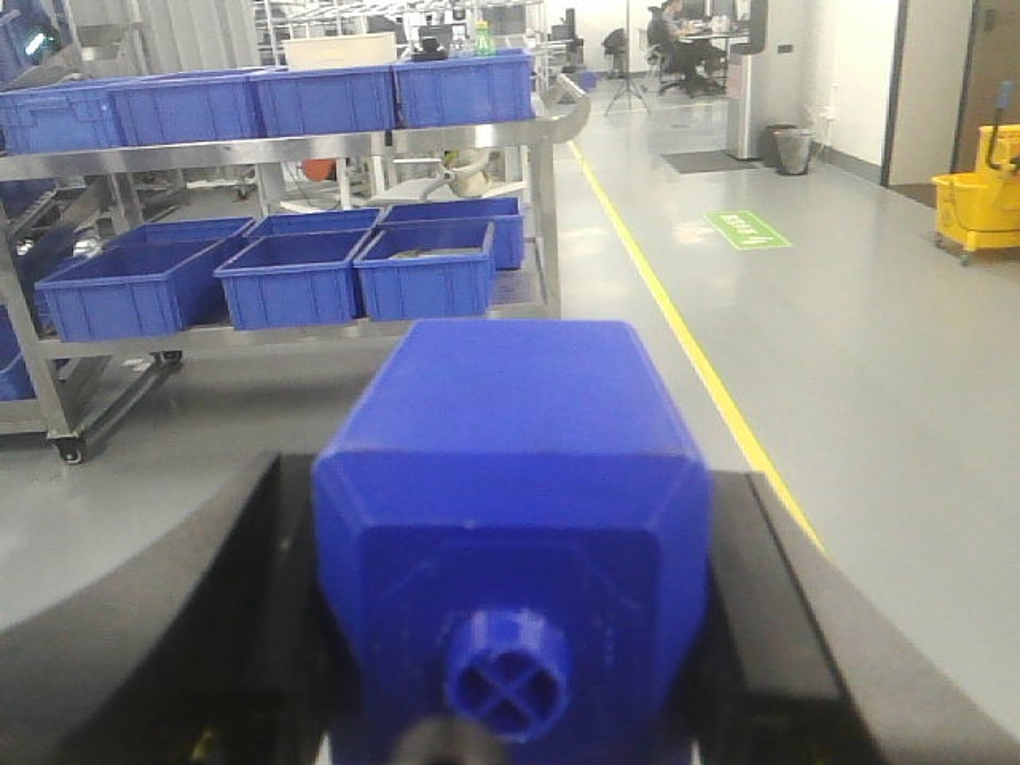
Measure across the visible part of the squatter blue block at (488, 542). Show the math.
Actual span ≈ 4.1 cm
Opposite edges: (319, 542), (708, 542)
Apparent span = 708 - 319 = 389 px
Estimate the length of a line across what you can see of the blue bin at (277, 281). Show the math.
Actual span ≈ 33.5 cm
Opposite edges: (223, 286), (353, 276)
Apparent span = √((353 - 223)² + (286 - 276)²) = 130 px
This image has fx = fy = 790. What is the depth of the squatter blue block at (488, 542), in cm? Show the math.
Depth = focal length × actual span / apparent span = 790 × 4.1 / 389 = 8.3 cm
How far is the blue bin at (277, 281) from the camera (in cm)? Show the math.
Depth = focal length × actual span / apparent span = 790 × 33.5 / 130 = 203.6 cm
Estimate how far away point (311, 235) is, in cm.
244.6
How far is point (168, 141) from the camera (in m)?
2.036
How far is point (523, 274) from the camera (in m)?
2.391
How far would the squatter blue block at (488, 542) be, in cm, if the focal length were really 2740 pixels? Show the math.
Depth = focal length × actual span / apparent span = 2740 × 4.1 / 389 = 28.9 cm
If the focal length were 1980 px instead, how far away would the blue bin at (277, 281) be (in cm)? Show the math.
Depth = focal length × actual span / apparent span = 1980 × 33.5 / 130 = 510.2 cm
